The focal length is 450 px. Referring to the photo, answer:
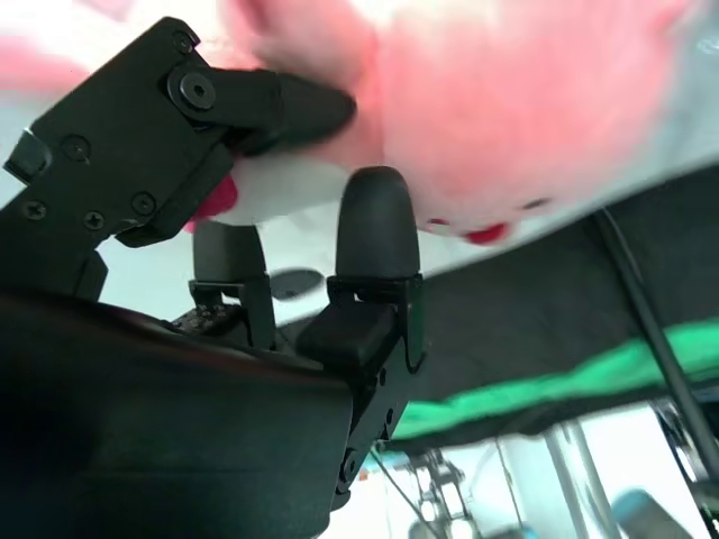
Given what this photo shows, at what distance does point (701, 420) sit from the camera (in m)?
0.424

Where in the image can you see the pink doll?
[506,101]
